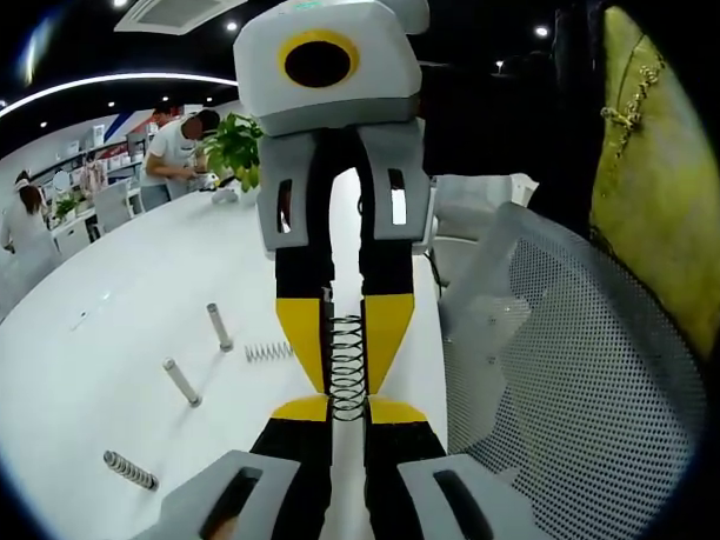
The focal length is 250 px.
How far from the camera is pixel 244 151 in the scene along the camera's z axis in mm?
623

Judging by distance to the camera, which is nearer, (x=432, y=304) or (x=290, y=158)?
(x=290, y=158)

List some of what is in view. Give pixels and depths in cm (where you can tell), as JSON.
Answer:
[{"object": "loose spring", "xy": [267, 352], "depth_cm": 23.9}, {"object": "coil-wrapped pin", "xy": [130, 470]}]

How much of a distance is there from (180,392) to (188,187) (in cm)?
146.6

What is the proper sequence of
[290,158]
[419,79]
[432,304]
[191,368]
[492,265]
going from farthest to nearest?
[432,304] → [492,265] → [191,368] → [290,158] → [419,79]

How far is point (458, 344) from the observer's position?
0.864 feet

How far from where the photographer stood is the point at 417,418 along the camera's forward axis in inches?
3.09

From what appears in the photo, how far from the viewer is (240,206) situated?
77.0 centimetres

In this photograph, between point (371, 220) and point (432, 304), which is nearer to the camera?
point (371, 220)

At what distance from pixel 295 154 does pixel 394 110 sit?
0.166 feet

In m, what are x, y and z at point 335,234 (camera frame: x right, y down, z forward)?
(-0.052, -0.076, 0.530)

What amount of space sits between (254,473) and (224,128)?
853 mm

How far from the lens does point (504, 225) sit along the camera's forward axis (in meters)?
0.256

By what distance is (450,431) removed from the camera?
0.638 ft

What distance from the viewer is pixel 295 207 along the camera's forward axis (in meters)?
0.106

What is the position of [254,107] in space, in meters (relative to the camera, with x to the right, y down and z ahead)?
(-0.045, -0.071, 0.083)

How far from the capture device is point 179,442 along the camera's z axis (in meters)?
0.130

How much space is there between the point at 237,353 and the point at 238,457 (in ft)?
0.701
